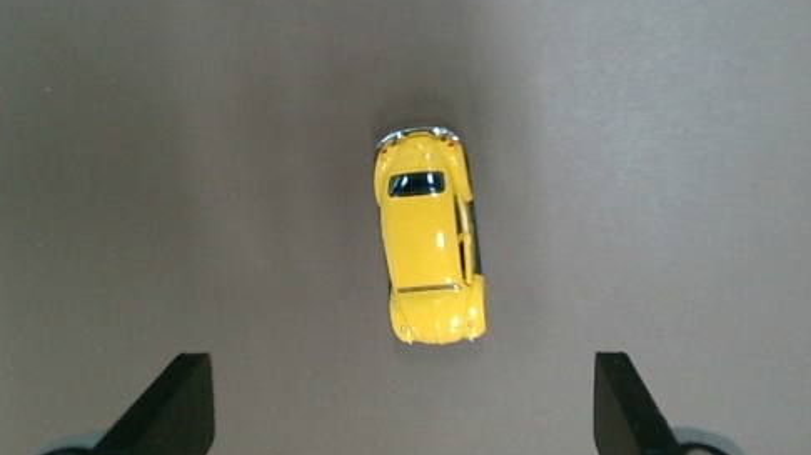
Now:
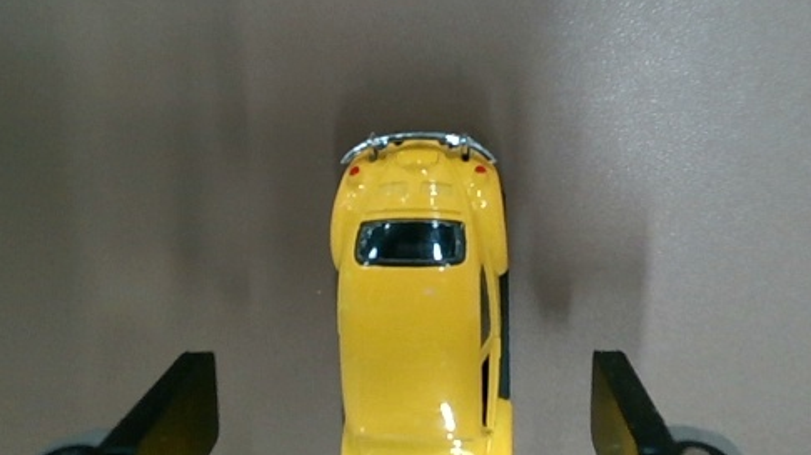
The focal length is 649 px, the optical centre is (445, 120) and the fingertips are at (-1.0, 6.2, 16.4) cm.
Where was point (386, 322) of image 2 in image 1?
[407, 227]
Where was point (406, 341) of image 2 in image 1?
[418, 234]
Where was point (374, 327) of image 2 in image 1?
[401, 229]
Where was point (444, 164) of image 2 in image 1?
[432, 143]
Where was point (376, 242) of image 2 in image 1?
[399, 185]
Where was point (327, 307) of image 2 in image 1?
[374, 231]
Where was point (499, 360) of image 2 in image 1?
[470, 247]
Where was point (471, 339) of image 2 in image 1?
[452, 230]
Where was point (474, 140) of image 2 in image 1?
[449, 130]
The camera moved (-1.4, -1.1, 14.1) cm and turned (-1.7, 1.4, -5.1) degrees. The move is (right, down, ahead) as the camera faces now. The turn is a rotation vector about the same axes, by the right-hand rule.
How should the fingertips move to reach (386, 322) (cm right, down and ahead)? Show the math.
In image 1: (407, 227)
Lens distortion: small
Corrected for the turn = (407, 227) rotated by (1.7, -1.4, 5.1) degrees = (383, 203)
Parallax in y = 203 − 322 = -119 px
Pixels from centre = 203 − 120 = 83 px
Depth = (focal length × move down − pixels from centre × move ahead) ÷ parallax = (649 × (-1.1) − 83 × 14.1) ÷ (-119) = (-713.9 − 1170.3) ÷ (-119) = -1884.2 ÷ (-119) = 15.8 cm
Right of the camera = (x − centre x) × depth ÷ focal length = (386 − 445) × 15.8 ÷ 649 = -1.4 cm
Down from the camera = (y − centre y) × depth ÷ focal length = (322 − 120) × 15.8 ÷ 649 = 4.9 cm
From the fingertips = (right, down, depth) − fingertips = (-1.4, 4.9, 15.8) − (-1.0, 6.2, 16.4) = (-0.4, -1.3, -0.6) cm
Is that point where the fingertips would close? maybe
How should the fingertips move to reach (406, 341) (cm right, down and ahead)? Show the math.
In image 1: (418, 234)
Lens distortion: small
Corrected for the turn = (418, 234) rotated by (1.7, -1.4, 5.1) degrees = (393, 211)
Parallax in y = 211 − 341 = -130 px
Pixels from centre = 211 − 120 = 91 px
Depth = (focal length × move down − pixels from centre × move ahead) ÷ parallax = (649 × (-1.1) − 91 × 14.1) ÷ (-130) = (-713.9 − 1283.1) ÷ (-130) = -1997 ÷ (-130) = 15.4 cm
Right of the camera = (x − centre x) × depth ÷ focal length = (406 − 445) × 15.4 ÷ 649 = -0.9 cm
Down from the camera = (y − centre y) × depth ÷ focal length = (341 − 120) × 15.4 ÷ 649 = 5.2 cm
From the fingertips = (right, down, depth) − fingertips = (-0.9, 5.2, 15.4) − (-1.0, 6.2, 16.4) = (0.1, -1.0, -1.0) cm
Is that point where the fingertips would close? maybe
